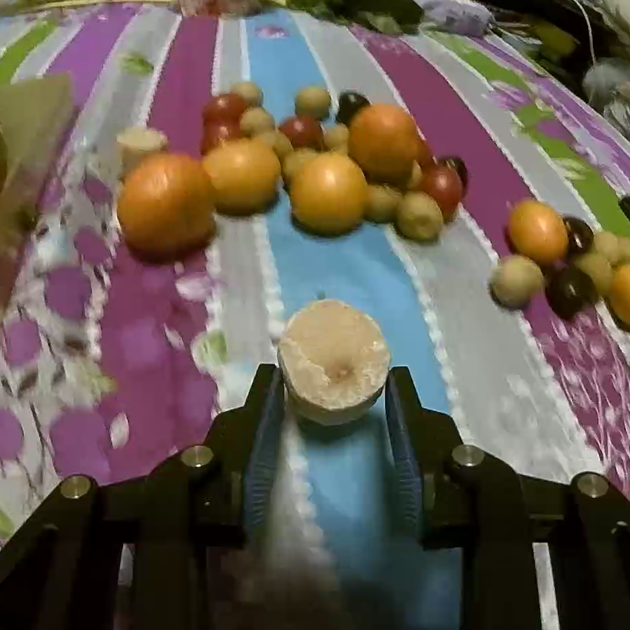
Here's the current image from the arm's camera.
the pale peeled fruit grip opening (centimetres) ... 2.9
